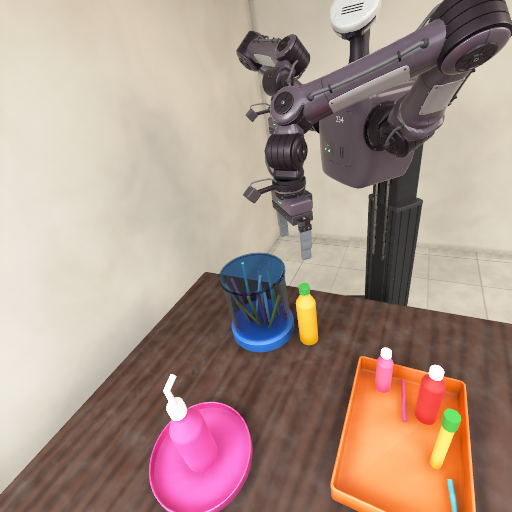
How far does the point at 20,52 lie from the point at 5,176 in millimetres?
372

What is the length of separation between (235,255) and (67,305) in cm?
120.9

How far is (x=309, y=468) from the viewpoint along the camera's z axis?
61.0cm

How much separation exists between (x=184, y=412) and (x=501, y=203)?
232.5 centimetres

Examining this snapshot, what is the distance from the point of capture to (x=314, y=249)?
258.2 centimetres

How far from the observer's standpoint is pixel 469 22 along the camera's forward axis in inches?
16.35

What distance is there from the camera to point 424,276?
208.7 cm

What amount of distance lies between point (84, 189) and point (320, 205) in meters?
1.851

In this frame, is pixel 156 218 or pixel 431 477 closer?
pixel 431 477

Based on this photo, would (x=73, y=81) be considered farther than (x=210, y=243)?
No

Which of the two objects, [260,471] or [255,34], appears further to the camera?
[255,34]

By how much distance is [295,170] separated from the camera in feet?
1.959

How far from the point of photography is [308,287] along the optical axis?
76.3cm

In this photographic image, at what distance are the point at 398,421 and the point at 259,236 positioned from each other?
1.935 meters

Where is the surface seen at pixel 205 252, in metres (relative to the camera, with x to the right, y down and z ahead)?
(-0.309, -0.021, 1.850)

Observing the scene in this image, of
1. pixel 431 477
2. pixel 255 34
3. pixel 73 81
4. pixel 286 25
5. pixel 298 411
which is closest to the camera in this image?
pixel 431 477

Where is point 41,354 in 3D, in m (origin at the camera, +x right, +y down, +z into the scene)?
(-0.750, 0.344, 1.057)

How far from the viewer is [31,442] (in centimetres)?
106.1

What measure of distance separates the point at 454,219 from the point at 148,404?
226.5 centimetres

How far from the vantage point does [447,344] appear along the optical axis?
0.791 m

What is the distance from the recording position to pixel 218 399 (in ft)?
2.520

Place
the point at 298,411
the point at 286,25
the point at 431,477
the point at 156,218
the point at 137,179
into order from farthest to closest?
the point at 286,25
the point at 156,218
the point at 137,179
the point at 298,411
the point at 431,477

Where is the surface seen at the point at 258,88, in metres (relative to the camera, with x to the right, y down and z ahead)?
(0.018, -1.216, 2.195)
